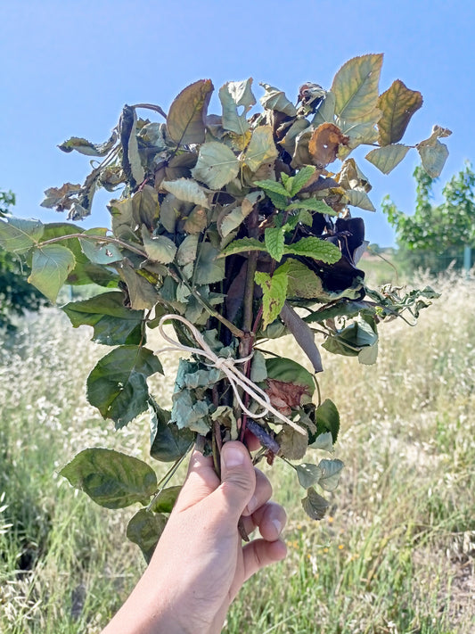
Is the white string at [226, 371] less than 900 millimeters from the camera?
yes
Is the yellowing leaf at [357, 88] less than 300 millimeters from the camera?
no
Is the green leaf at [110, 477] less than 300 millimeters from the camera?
no
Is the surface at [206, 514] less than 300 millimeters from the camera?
no
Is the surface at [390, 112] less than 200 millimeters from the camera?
no
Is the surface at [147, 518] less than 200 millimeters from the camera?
no
